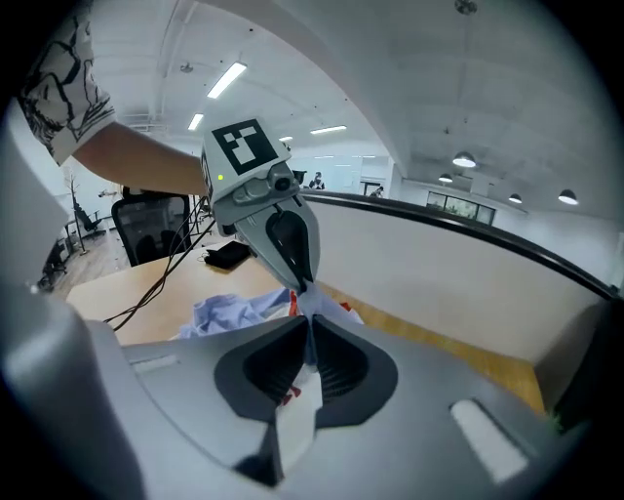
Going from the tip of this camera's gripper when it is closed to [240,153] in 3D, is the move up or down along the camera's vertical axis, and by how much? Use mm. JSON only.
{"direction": "up", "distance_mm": 146}

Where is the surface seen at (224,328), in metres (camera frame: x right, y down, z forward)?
(-0.165, 0.159, 0.232)

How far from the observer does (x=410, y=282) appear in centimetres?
28.4

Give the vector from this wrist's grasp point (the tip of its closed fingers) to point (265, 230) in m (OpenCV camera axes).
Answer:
(-0.044, -0.067, 0.051)

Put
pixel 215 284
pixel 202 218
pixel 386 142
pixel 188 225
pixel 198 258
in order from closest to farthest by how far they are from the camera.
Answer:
pixel 215 284
pixel 198 258
pixel 188 225
pixel 386 142
pixel 202 218

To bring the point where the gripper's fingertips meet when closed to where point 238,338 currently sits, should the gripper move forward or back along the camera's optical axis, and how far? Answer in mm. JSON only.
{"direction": "back", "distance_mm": 43}

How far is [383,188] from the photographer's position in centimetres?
410.7

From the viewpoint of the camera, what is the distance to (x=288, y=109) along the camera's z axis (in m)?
3.393

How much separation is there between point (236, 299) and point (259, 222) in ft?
0.857

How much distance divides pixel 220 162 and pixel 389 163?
4.932 m

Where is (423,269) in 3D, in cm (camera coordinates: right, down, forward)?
(23.0, 5.2, 26.2)

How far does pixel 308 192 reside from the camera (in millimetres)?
430

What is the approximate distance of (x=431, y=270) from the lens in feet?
0.827

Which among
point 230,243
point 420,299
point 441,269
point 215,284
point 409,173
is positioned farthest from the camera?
point 409,173

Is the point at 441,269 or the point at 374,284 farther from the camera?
the point at 374,284

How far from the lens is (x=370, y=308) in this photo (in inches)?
13.70

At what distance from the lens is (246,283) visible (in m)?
0.402

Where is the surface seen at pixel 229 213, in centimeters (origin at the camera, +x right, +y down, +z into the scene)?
(-8.7, -3.2, 14.3)

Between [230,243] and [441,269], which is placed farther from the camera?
[230,243]

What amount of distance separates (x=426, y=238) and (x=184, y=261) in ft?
2.434

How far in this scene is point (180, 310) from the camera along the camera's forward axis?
0.865 ft

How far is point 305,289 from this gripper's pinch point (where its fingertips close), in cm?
5.2

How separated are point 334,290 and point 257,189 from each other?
0.345 m

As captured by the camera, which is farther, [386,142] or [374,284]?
[386,142]

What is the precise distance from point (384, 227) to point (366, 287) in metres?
0.159

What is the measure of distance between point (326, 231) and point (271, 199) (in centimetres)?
23.9

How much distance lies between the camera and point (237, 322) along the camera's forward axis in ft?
0.842
